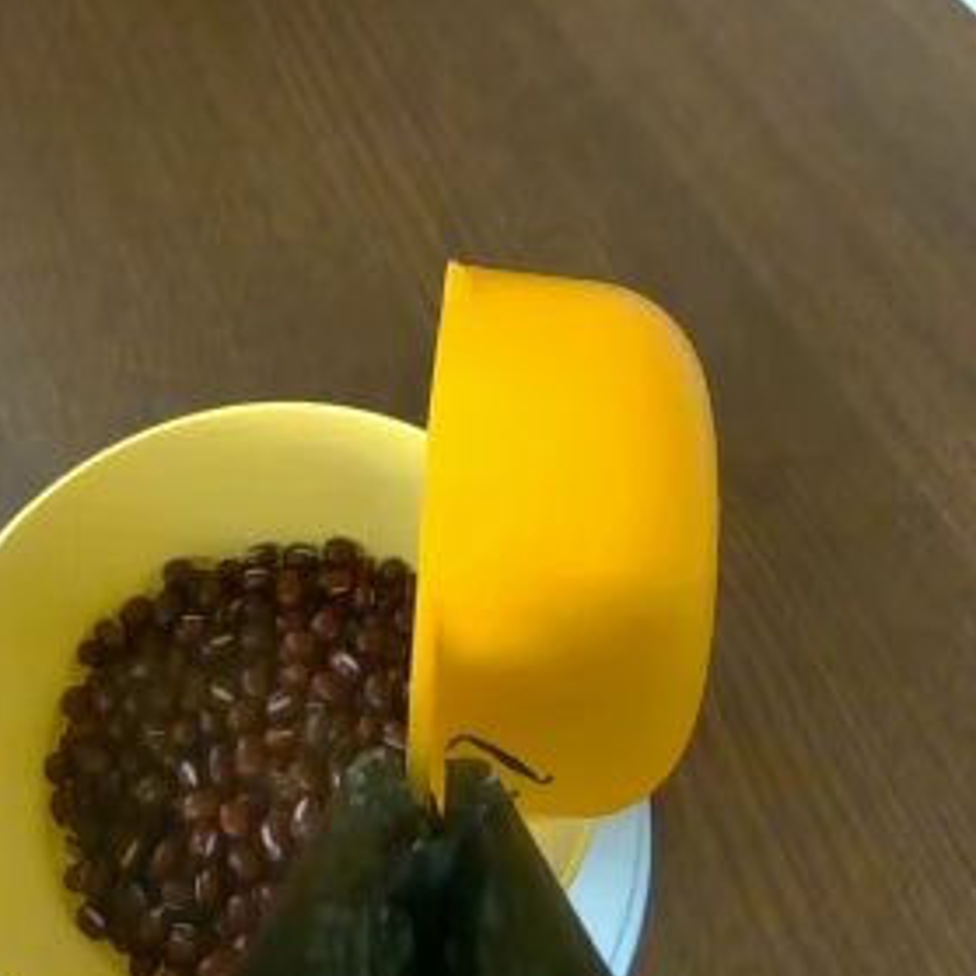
the bright yellow scoop near [564, 613] max extent: 5.6 centimeters.
the bright yellow scoop near [564, 613] est. width: 3.0 centimeters.
distant one of the bright yellow scoop near [564, 613], the bowl near [229, 481]: The bowl.
